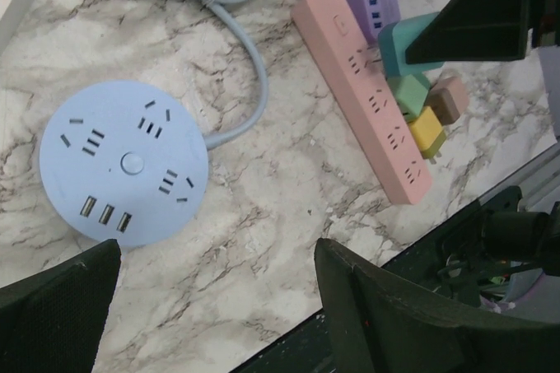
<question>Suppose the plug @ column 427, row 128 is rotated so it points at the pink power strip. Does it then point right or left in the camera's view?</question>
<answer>left</answer>
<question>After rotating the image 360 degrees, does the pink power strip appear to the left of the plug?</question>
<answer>yes</answer>
